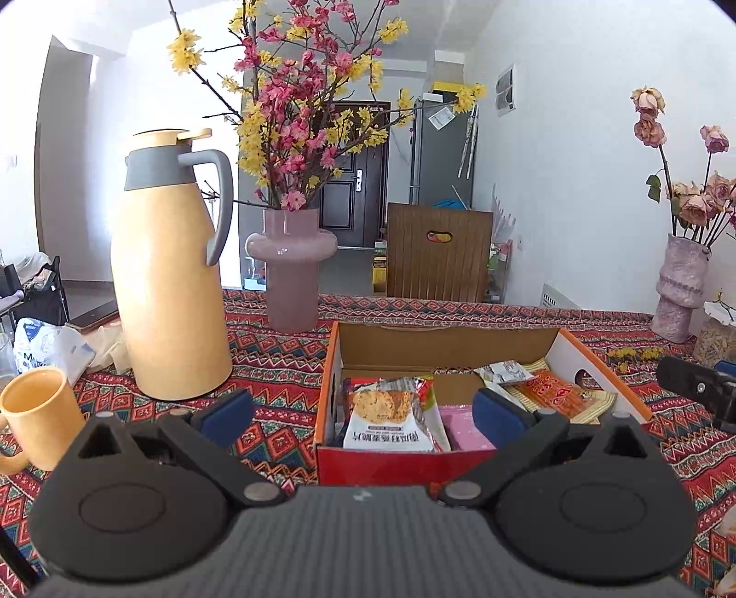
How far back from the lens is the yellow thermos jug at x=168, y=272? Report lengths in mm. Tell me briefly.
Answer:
I'd estimate 318 mm.
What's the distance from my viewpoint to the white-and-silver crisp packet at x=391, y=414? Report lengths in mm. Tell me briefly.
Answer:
About 266 mm.
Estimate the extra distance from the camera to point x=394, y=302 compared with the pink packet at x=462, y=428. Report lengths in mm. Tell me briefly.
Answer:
Depth difference is 400 mm.
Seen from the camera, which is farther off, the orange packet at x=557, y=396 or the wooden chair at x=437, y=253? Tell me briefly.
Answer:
The wooden chair, I'd say.
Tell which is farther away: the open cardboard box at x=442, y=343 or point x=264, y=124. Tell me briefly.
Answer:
Looks like the open cardboard box at x=442, y=343.
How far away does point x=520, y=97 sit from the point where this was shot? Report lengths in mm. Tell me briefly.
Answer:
Around 1694 mm.
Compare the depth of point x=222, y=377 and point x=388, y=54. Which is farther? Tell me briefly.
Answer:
Point x=388, y=54, I'd say.
